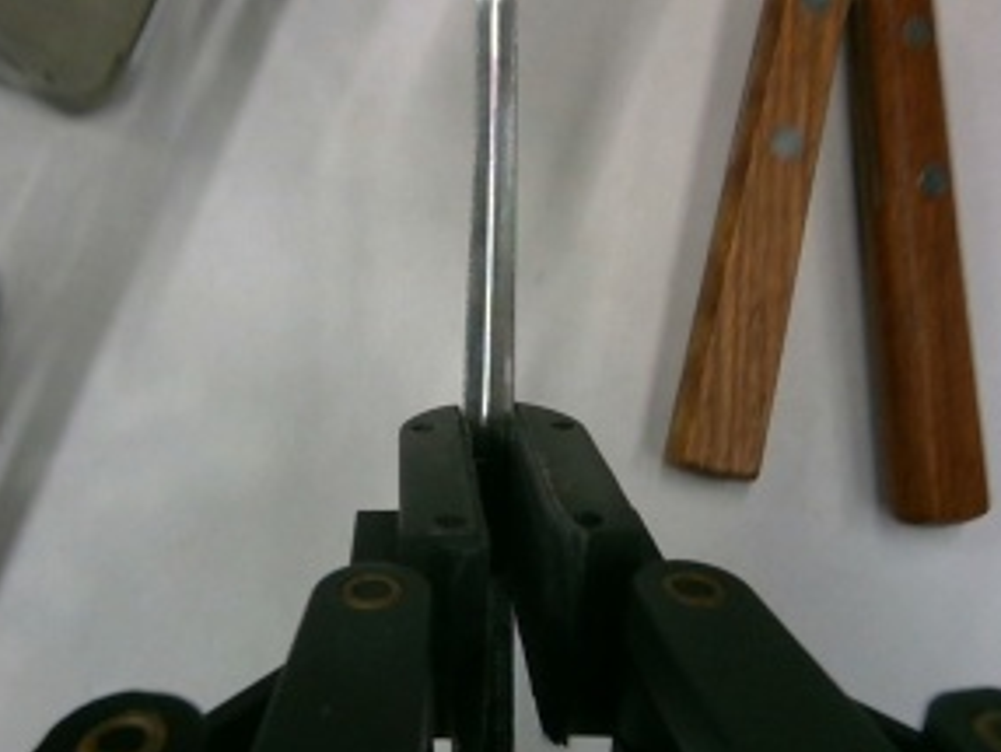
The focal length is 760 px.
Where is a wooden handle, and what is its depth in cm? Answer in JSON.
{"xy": [729, 372], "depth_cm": 13.4}
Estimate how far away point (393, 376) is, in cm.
14.5
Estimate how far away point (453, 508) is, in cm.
8.1
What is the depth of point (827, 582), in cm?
14.2
